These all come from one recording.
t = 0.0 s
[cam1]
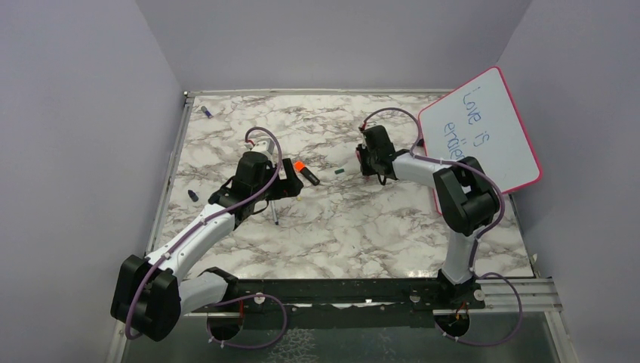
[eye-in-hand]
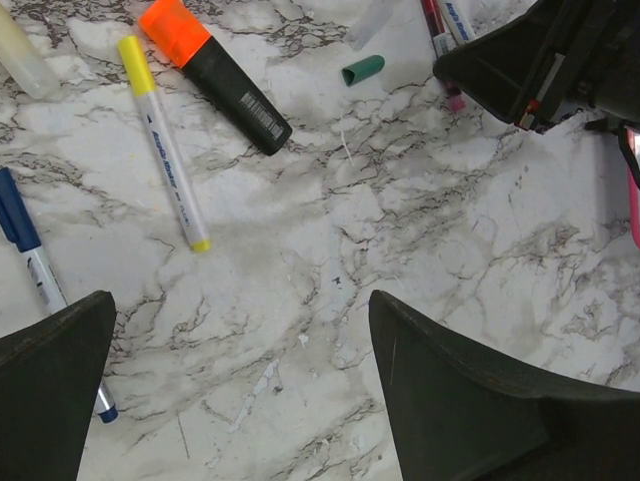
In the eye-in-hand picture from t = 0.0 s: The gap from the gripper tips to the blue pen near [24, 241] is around 127 millimetres.
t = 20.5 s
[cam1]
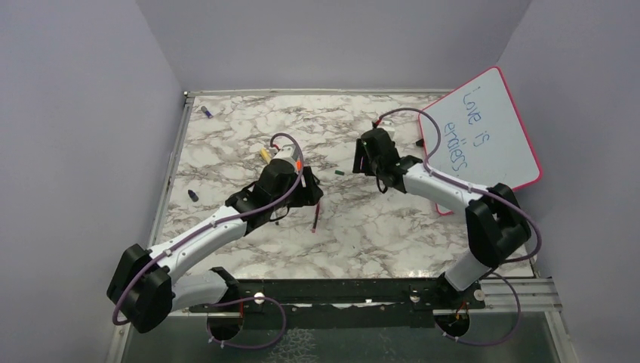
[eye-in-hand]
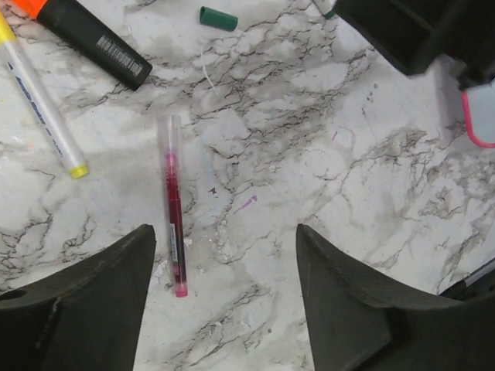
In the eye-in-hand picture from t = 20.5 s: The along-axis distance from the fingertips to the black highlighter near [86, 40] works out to 137 millimetres.
